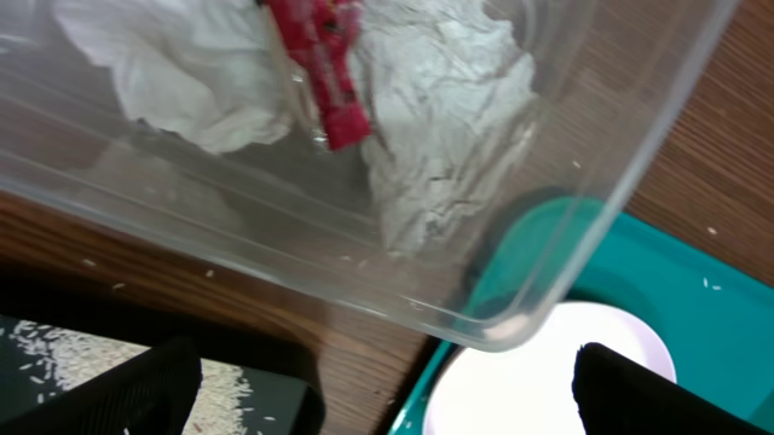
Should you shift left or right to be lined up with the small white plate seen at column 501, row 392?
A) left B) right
B) right

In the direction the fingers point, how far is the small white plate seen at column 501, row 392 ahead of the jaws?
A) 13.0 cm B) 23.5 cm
A) 13.0 cm

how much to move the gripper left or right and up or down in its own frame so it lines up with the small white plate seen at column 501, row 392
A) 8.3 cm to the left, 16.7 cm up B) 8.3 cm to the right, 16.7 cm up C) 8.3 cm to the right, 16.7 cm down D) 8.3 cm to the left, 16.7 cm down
C) 8.3 cm to the right, 16.7 cm down

